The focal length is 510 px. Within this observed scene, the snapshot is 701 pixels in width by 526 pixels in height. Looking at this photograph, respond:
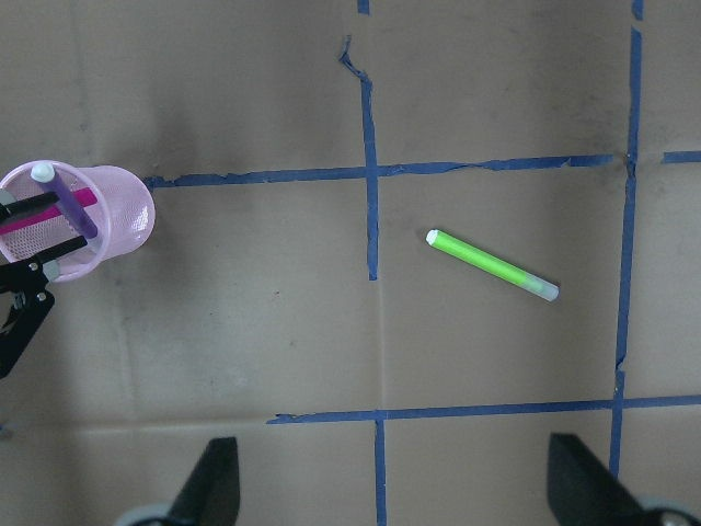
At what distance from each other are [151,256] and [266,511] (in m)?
0.285

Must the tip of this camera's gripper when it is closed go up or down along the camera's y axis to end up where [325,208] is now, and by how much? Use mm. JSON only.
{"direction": "up", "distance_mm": 107}

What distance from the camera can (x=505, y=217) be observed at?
1.542ft

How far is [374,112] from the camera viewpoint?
1.486 ft

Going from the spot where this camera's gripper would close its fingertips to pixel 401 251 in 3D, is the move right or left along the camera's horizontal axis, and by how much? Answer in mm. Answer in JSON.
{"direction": "right", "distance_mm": 31}

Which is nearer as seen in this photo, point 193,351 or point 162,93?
point 162,93

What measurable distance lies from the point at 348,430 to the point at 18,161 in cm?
40.0

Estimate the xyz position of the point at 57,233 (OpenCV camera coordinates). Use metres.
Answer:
(-0.247, -0.021, 0.417)

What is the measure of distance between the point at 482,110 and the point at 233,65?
0.734 feet

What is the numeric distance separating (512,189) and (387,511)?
0.349m

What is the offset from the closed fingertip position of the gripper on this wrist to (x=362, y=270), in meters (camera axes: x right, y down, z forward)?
(-0.006, -0.050, 0.319)

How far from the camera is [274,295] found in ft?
1.581

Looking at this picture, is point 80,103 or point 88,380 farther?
point 88,380

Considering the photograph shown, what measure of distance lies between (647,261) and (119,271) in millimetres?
498

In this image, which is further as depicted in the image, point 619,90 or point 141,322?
point 141,322

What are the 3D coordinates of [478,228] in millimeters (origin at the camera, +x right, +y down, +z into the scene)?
(113, -29, 472)

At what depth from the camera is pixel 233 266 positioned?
477 millimetres

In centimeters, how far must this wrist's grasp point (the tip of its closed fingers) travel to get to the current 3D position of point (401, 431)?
36.7

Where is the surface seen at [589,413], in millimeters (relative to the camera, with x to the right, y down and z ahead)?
(233, 154, 506)

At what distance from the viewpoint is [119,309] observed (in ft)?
1.585

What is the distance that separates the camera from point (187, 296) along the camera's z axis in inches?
18.96

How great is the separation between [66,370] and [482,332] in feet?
1.337

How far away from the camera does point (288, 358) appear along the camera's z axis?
493 millimetres

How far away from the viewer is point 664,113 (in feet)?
1.489

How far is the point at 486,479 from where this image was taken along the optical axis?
0.518m
